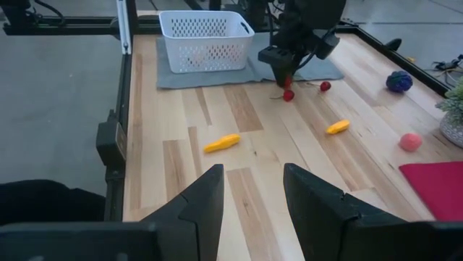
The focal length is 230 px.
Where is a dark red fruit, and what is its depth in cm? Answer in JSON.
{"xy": [288, 94], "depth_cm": 48.3}
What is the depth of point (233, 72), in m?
0.539
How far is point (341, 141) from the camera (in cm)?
42.3
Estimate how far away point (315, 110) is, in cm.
47.9
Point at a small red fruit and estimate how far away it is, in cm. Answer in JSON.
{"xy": [325, 86], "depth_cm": 52.3}
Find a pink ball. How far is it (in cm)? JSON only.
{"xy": [410, 142], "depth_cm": 41.4}
